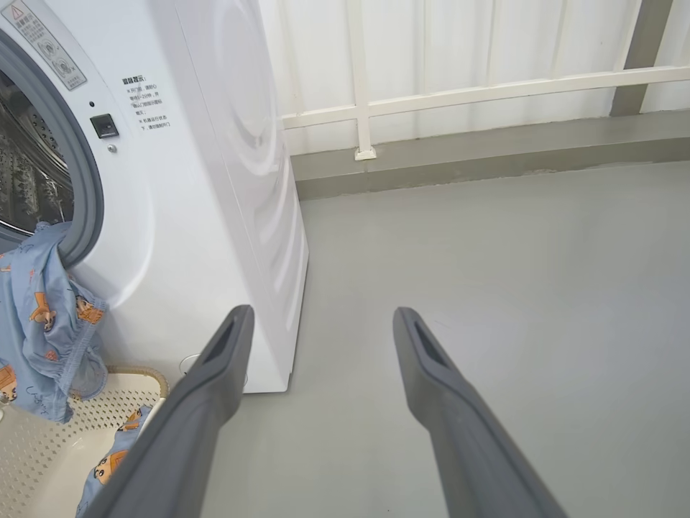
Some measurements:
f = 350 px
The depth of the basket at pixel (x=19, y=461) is 462 mm.
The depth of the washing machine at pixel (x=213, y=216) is 375 mm.
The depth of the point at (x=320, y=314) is 747 mm.
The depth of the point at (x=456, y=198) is 1106 mm.
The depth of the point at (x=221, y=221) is 379 mm.
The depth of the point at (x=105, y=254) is 422 mm.
